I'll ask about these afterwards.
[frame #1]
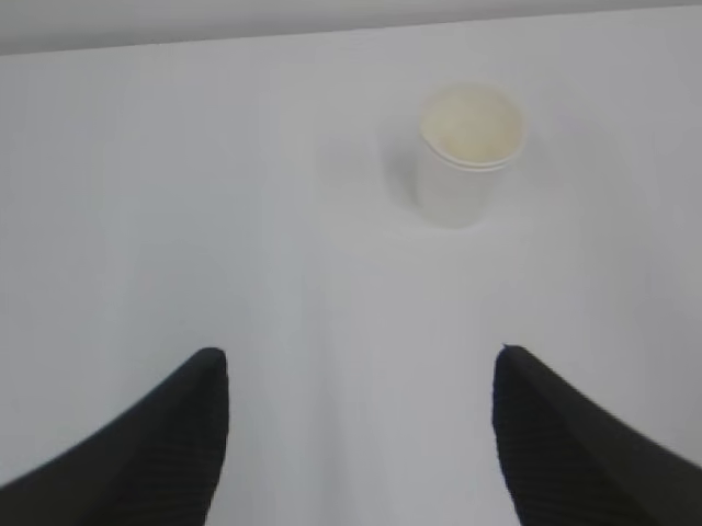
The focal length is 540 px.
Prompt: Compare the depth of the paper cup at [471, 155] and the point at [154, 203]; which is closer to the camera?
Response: The paper cup at [471, 155].

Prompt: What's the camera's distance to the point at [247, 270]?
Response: 37.9 centimetres.

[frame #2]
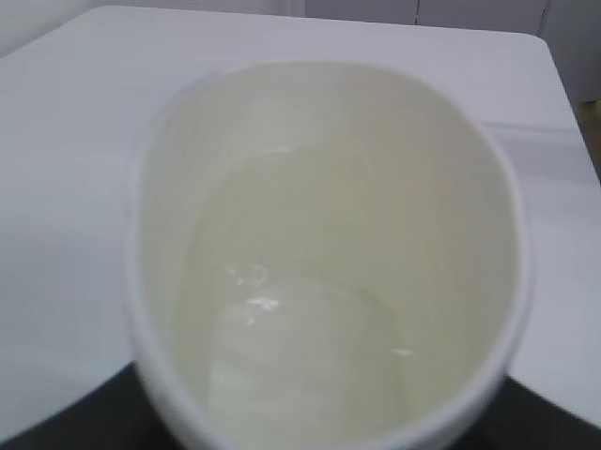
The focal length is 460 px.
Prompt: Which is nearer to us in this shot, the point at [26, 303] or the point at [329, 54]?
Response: The point at [26, 303].

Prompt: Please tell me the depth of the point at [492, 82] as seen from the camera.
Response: 42.6 centimetres.

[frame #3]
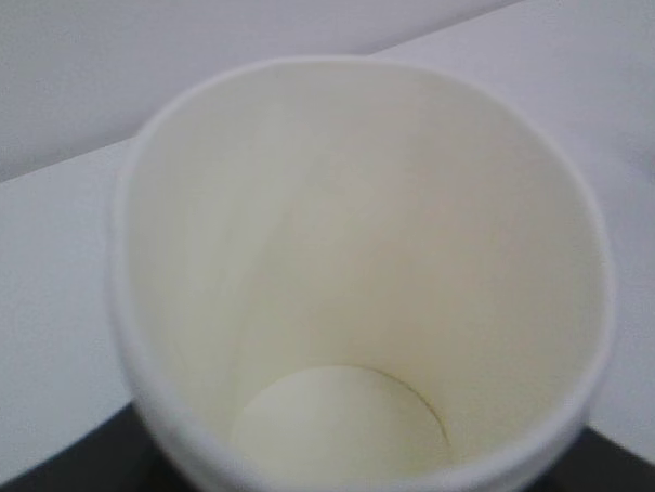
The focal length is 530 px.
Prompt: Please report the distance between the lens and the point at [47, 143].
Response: 40.1 centimetres.

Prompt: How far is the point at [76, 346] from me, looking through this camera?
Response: 26.7 centimetres.

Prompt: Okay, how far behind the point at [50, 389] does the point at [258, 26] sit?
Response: 19.8 centimetres.

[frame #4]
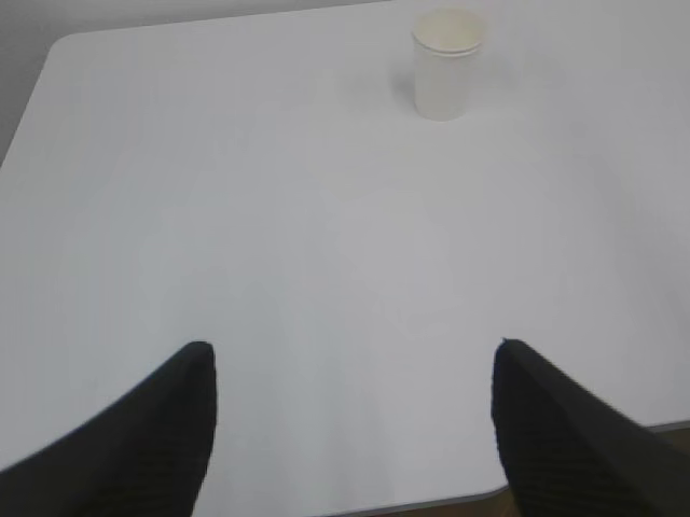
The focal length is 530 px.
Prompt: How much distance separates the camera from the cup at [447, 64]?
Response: 48.2 centimetres.

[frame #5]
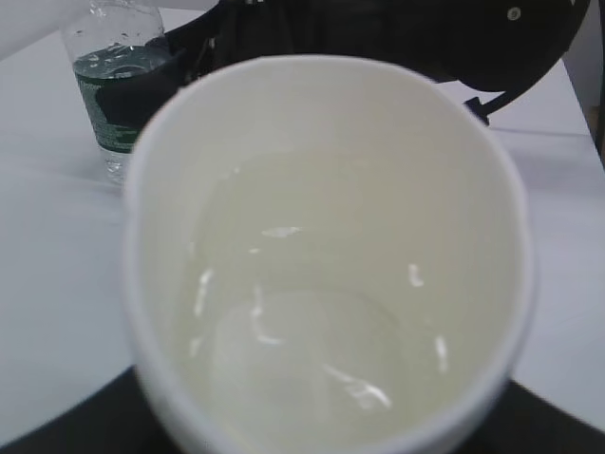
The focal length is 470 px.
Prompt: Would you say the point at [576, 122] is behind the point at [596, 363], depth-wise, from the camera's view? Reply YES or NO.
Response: YES.

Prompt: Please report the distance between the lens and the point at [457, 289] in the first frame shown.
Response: 37.2 centimetres.

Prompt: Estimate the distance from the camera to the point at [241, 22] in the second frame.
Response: 55.9 centimetres.

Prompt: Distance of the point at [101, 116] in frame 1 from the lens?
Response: 45.8 centimetres.

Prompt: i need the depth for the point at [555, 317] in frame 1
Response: 36.1 centimetres.

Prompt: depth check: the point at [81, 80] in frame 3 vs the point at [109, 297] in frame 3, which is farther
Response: The point at [81, 80] in frame 3.

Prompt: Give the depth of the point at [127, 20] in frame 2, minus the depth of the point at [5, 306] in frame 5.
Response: 32.3 centimetres.

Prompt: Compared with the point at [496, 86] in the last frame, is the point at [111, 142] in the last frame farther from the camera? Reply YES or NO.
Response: YES.

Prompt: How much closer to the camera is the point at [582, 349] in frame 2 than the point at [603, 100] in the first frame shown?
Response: 25.3 centimetres.

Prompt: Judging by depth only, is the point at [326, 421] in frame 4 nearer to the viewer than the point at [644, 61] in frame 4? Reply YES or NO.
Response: YES.

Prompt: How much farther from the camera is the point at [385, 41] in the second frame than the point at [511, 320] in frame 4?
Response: 11.2 centimetres.

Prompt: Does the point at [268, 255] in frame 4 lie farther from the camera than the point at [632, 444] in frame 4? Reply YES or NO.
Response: YES.

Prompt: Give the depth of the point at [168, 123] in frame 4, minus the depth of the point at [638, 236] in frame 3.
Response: 25.0 centimetres.

